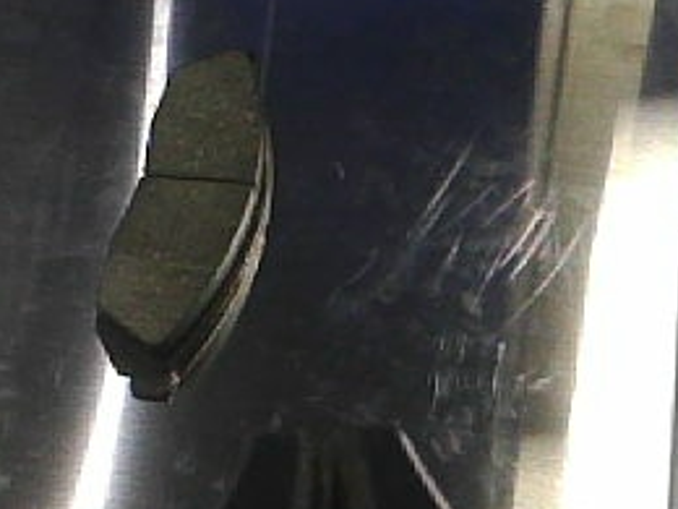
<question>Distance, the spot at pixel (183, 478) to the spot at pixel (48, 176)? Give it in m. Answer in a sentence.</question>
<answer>The Euclidean distance from the spot at pixel (183, 478) to the spot at pixel (48, 176) measures 0.104 m.</answer>
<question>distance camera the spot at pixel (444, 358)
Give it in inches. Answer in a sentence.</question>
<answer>The camera is separated from the spot at pixel (444, 358) by 13.1 in.</answer>
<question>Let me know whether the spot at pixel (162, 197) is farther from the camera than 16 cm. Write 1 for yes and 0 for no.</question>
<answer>1</answer>
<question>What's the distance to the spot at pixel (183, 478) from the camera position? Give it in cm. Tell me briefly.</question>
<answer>The depth of the spot at pixel (183, 478) is 31.7 cm.</answer>
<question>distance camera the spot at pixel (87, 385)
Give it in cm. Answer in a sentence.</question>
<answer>The spot at pixel (87, 385) has a depth from the camera of 33.1 cm.</answer>
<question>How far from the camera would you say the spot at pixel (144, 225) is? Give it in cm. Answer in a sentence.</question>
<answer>From the lens, the spot at pixel (144, 225) is about 34.3 cm away.</answer>
